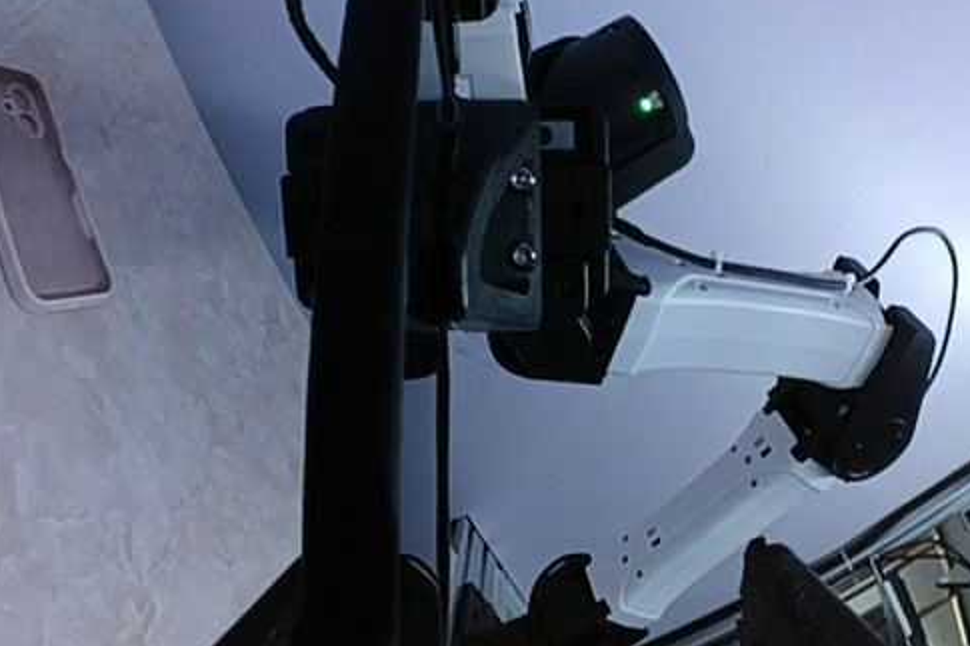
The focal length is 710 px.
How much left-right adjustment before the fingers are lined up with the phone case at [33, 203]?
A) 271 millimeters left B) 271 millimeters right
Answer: A
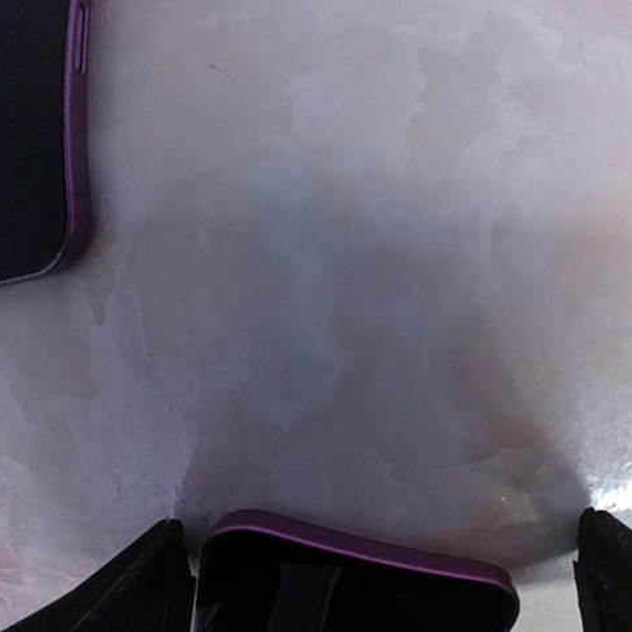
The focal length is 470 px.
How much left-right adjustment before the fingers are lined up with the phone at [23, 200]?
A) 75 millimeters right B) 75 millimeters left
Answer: B
